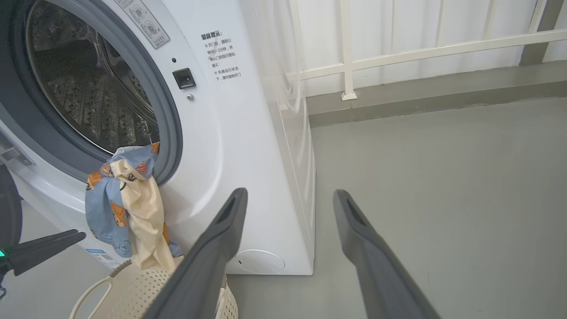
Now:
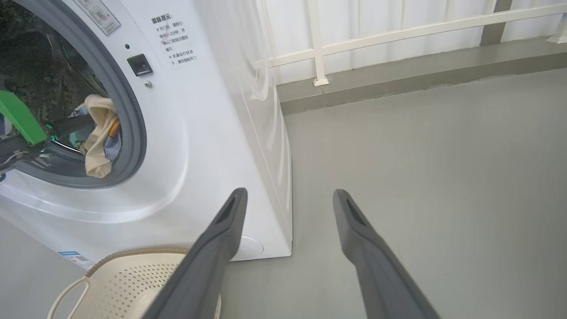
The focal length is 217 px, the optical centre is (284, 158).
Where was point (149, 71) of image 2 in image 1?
[193, 85]
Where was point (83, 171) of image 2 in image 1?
hidden
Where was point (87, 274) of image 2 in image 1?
[111, 275]
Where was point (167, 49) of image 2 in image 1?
[213, 65]
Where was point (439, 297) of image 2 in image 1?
out of view
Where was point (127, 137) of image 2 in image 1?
[164, 145]
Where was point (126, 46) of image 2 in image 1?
[173, 59]
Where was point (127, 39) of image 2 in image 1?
[175, 53]
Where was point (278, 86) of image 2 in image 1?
[307, 98]
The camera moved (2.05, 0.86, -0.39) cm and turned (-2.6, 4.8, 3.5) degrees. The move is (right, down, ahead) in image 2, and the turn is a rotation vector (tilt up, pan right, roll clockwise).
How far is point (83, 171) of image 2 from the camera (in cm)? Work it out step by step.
Same point in image 1: hidden, so can't triangulate
Estimated depth: about 38.0 cm
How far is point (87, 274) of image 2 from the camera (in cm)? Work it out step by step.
Same point in image 1: (111, 275)
Lens distortion: too large to triangulate
Estimated depth: about 41.0 cm
